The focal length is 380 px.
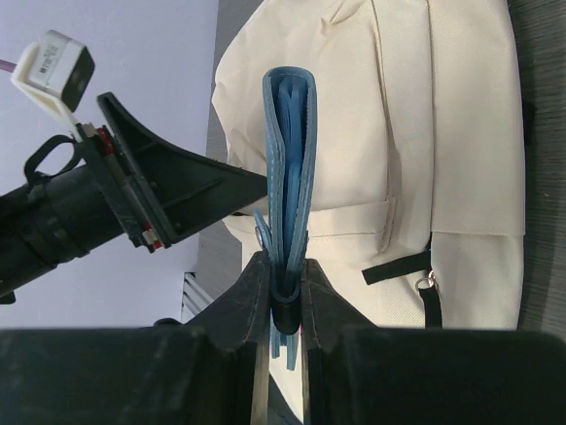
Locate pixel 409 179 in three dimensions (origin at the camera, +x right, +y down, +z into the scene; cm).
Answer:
(7.7, -2.0, 23.0)

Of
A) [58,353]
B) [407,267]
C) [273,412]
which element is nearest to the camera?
[58,353]

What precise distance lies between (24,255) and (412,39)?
0.276m

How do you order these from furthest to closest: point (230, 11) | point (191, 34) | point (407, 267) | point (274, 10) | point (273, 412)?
1. point (191, 34)
2. point (230, 11)
3. point (273, 412)
4. point (274, 10)
5. point (407, 267)

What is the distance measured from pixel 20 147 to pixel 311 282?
750 mm

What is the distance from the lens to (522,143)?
0.195 meters

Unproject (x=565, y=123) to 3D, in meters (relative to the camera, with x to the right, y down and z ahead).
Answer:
(0.158, -0.050, 0.207)

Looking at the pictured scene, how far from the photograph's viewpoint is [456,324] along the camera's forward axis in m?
0.213

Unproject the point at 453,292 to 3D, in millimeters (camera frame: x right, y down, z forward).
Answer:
(97, 46, 213)

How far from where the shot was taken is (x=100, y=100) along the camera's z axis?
0.224 metres

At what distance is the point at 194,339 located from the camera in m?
0.040

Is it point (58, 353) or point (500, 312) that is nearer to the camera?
point (58, 353)

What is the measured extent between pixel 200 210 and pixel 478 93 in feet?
0.592

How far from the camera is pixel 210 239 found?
723 millimetres

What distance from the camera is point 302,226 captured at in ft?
0.415

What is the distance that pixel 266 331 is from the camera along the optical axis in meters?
0.093

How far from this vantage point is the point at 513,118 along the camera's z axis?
0.634 feet

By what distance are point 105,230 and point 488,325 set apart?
0.811 ft

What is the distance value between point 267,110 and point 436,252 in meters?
0.144

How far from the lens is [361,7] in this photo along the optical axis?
9.86 inches

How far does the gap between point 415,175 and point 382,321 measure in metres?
0.103

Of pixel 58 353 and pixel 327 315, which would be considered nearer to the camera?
pixel 58 353
